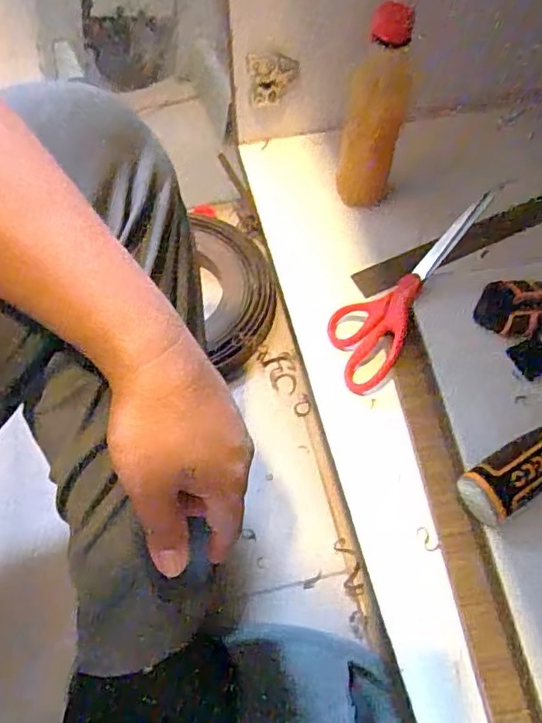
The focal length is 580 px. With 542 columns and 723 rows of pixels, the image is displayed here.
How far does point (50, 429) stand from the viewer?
1.252 ft

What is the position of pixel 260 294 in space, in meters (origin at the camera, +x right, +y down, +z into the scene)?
(-0.011, -0.077, 0.680)

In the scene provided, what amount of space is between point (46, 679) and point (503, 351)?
514mm

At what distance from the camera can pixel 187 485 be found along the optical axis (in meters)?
0.313

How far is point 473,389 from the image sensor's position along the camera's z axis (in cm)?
44.0

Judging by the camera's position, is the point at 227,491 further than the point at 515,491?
No

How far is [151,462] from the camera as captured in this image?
299mm

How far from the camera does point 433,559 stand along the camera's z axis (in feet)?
1.332

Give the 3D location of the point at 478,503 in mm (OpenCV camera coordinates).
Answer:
(138, 94, 377)

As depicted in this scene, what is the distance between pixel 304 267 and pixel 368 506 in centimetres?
23.9

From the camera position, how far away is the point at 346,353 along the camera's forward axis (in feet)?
1.597

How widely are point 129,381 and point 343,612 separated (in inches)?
13.50

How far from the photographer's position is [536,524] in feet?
1.200

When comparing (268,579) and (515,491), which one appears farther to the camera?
(268,579)

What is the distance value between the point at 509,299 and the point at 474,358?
0.053m

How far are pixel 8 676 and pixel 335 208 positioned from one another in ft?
1.809

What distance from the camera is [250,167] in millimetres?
616

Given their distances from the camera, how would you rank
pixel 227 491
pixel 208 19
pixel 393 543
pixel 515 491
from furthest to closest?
1. pixel 208 19
2. pixel 393 543
3. pixel 515 491
4. pixel 227 491

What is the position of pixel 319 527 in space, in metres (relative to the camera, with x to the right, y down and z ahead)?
(0.048, 0.163, 0.562)

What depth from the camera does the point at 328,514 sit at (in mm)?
569

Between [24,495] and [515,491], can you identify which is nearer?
[515,491]

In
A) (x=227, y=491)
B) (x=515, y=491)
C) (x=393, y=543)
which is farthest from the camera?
(x=393, y=543)

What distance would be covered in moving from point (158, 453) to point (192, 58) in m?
0.728
